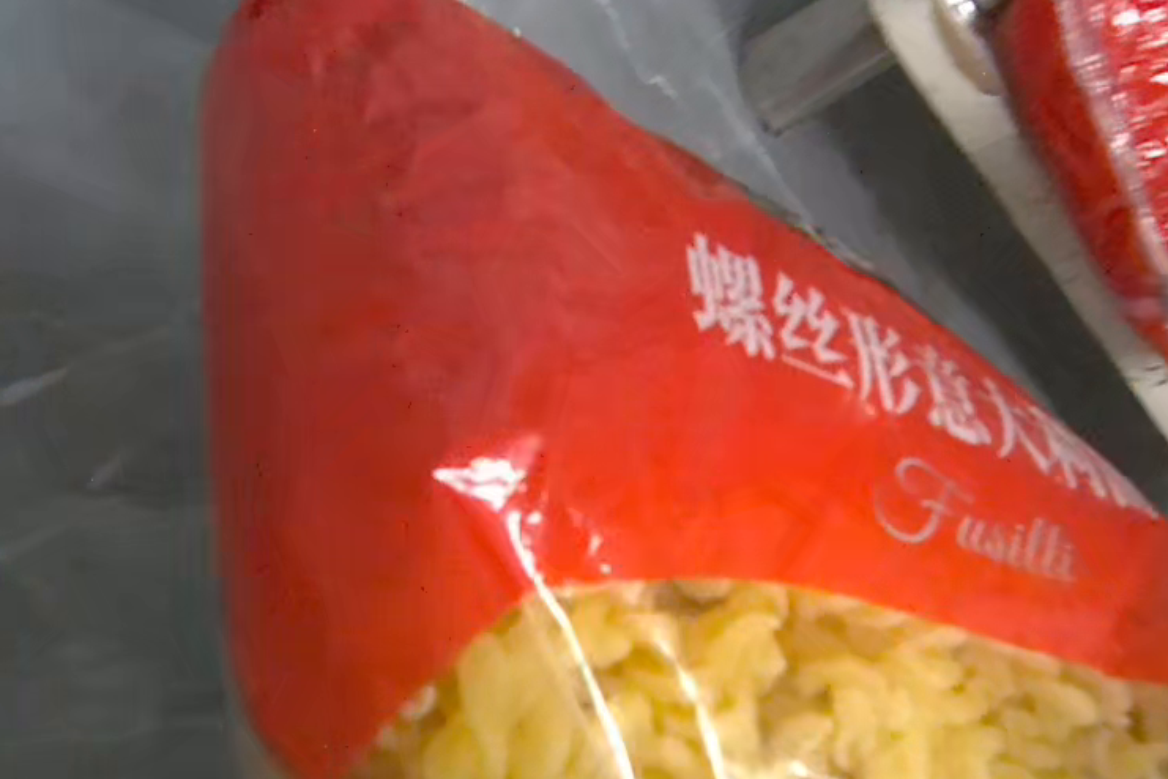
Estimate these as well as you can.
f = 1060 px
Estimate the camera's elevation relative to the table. 16.2 centimetres
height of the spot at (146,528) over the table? 0.0 centimetres
